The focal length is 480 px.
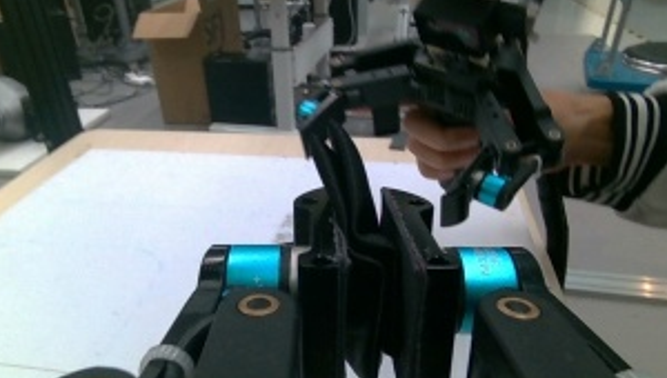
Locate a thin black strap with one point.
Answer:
(345, 176)

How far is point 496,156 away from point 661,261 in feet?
4.92

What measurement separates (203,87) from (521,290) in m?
2.22

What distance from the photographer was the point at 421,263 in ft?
0.27

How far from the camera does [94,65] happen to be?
3118 mm

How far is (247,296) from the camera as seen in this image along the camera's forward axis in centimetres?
7.3

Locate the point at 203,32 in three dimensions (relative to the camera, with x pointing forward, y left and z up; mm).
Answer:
(2147, 582, 697)

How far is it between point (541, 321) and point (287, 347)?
36mm

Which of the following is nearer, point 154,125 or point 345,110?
point 345,110

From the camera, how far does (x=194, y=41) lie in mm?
2081

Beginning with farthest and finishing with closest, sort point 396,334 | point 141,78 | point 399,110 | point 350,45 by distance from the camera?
point 350,45 → point 141,78 → point 399,110 → point 396,334

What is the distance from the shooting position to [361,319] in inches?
3.61

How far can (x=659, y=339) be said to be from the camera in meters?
1.18

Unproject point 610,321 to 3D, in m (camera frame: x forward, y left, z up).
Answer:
(1.235, -0.698, -0.335)

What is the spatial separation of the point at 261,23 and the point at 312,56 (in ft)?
5.38

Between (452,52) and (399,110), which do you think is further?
(399,110)

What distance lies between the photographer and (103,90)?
2767 millimetres

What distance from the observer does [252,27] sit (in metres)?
3.61
